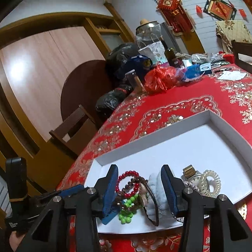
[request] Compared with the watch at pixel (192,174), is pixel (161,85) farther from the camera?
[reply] Yes
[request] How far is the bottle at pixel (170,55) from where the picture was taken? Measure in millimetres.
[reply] 743
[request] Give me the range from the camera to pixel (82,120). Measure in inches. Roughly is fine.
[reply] 40
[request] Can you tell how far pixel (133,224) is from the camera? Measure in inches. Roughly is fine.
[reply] 6
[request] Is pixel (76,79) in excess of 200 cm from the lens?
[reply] No
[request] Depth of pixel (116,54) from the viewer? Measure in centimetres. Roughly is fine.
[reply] 123
